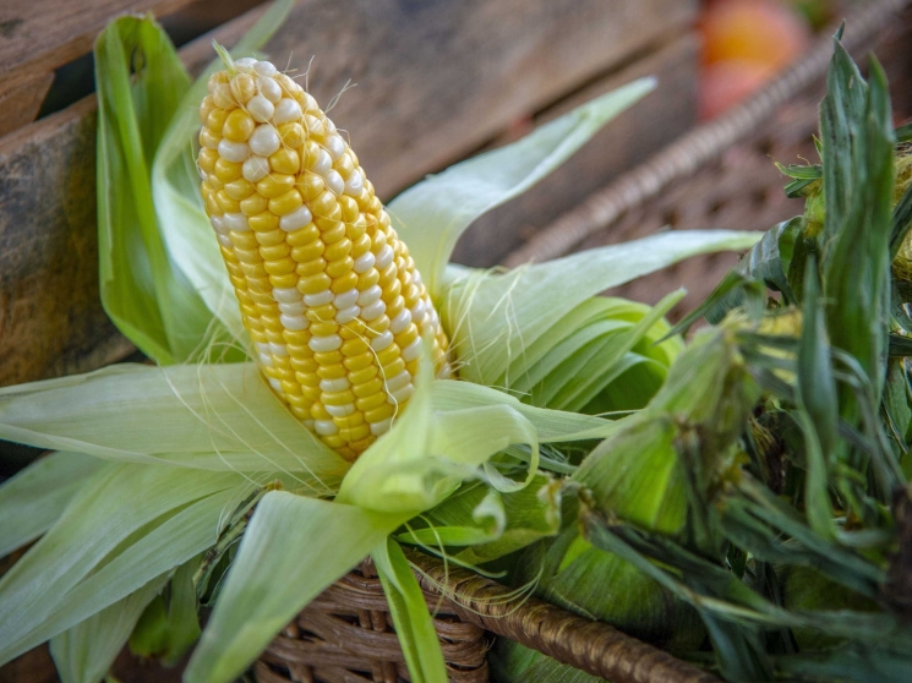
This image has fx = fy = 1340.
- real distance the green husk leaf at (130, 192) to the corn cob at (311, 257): 4 inches
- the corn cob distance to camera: 17 inches
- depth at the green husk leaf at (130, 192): 20 inches
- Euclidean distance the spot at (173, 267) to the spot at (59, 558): 5 inches
